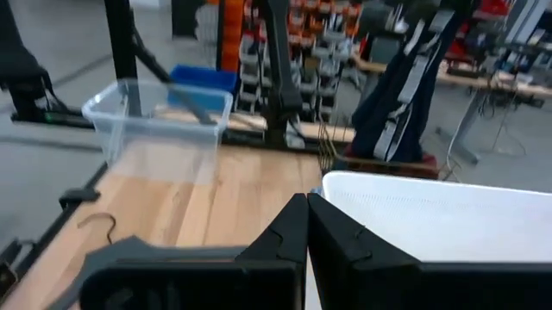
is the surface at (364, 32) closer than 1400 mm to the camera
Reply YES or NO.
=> NO
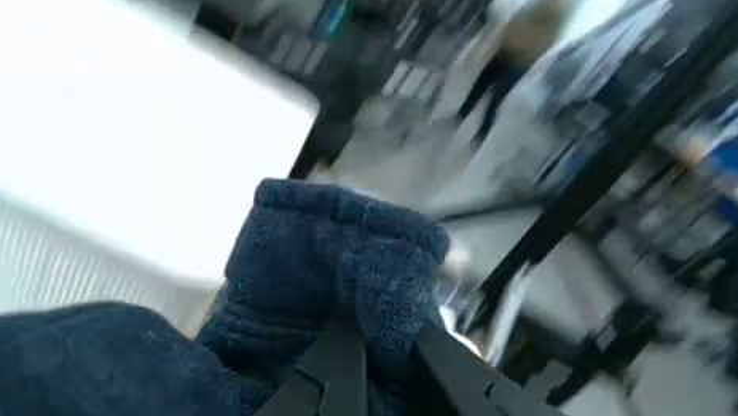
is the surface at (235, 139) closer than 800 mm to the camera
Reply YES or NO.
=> YES
